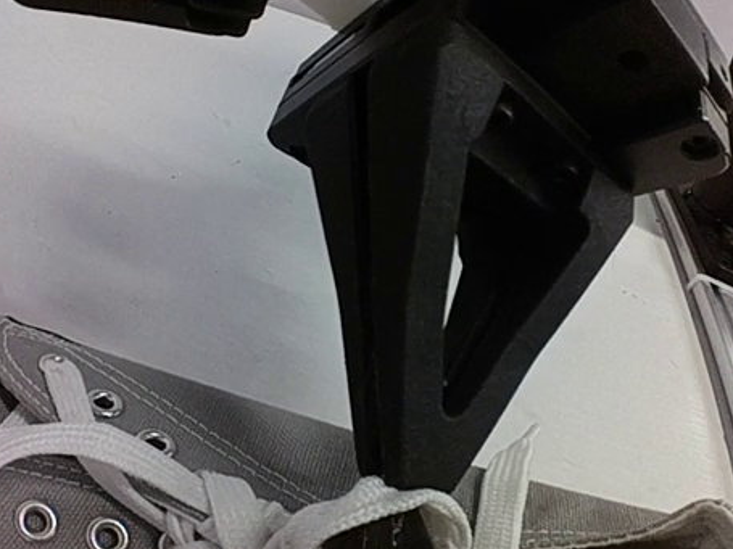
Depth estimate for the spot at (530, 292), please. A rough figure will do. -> about 109 mm
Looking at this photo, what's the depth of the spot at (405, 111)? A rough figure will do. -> about 90 mm
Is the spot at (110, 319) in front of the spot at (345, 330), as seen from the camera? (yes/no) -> no
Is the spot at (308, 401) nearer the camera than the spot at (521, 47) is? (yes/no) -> no
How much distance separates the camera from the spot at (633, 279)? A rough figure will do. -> about 325 mm
